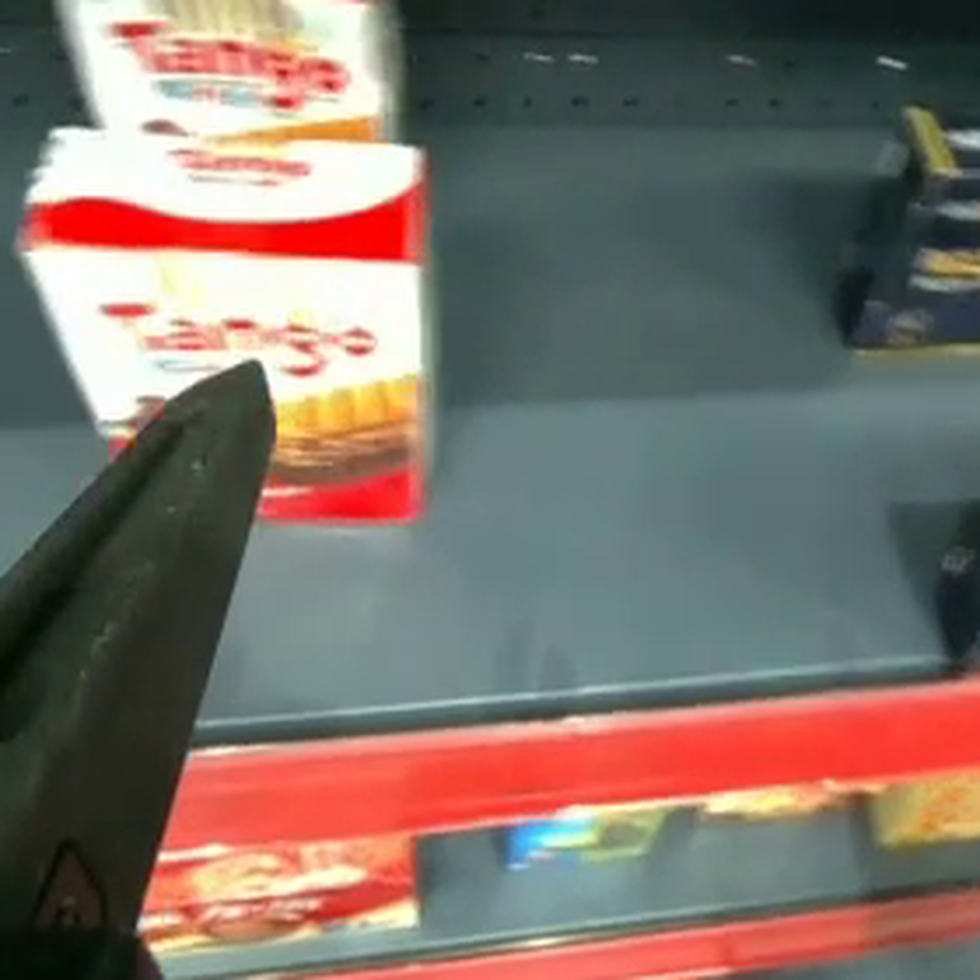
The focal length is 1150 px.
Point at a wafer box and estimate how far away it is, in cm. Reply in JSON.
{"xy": [225, 257], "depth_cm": 31.0}
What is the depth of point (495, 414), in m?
0.473
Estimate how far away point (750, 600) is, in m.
0.436
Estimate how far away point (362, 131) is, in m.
0.430
